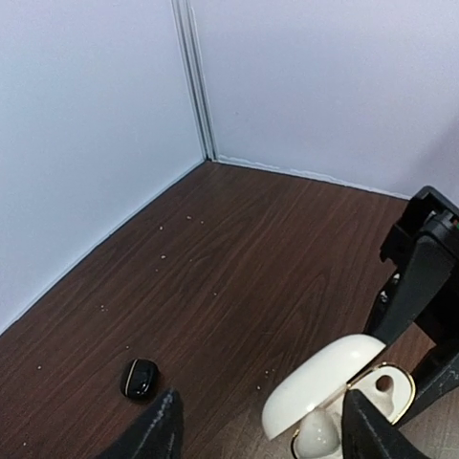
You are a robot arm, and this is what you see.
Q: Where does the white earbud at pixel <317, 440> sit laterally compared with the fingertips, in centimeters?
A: right 2.0cm
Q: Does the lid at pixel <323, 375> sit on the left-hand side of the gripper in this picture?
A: no
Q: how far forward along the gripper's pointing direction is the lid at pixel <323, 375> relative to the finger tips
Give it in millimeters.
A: 10mm
